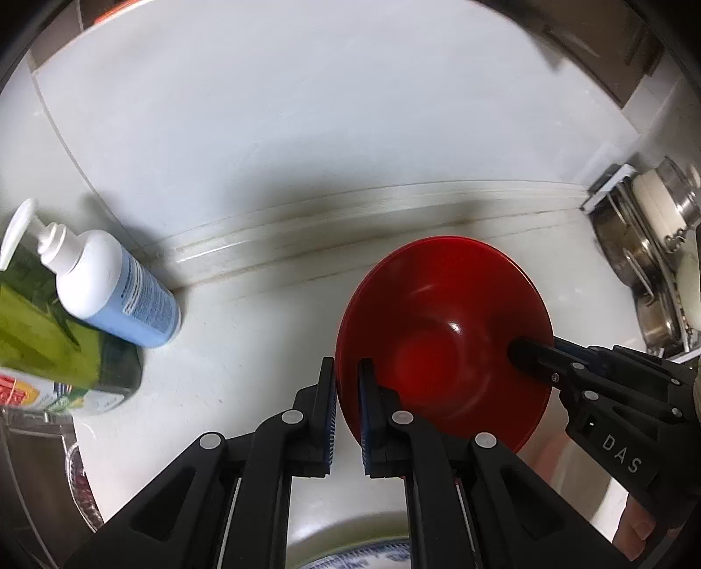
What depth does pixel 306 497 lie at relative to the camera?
17.6 cm

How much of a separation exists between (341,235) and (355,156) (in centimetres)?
8.5

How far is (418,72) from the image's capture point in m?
0.12

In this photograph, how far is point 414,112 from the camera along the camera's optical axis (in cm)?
15.5

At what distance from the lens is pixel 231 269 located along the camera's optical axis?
23.9 cm

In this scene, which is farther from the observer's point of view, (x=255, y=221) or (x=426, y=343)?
(x=255, y=221)

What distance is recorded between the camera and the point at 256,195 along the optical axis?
0.19m

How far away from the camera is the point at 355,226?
0.813 ft

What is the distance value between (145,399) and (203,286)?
12.6cm

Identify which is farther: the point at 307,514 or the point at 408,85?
the point at 307,514

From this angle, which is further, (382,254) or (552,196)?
(552,196)

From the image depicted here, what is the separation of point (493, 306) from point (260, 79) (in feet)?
0.61

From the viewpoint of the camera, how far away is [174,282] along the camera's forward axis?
0.22 m

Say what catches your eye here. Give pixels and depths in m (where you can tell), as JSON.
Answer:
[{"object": "green bottle", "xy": [52, 332]}, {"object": "red bowl", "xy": [443, 332], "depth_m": 0.159}, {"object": "pale countertop", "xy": [246, 337], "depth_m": 0.224}]

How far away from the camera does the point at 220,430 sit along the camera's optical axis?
0.19 m

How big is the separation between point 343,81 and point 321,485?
11.39 inches

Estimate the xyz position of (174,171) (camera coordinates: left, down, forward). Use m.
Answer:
(0.112, -0.082, 0.134)

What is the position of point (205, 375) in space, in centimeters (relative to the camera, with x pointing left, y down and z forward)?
(12.4, 6.9, 20.5)
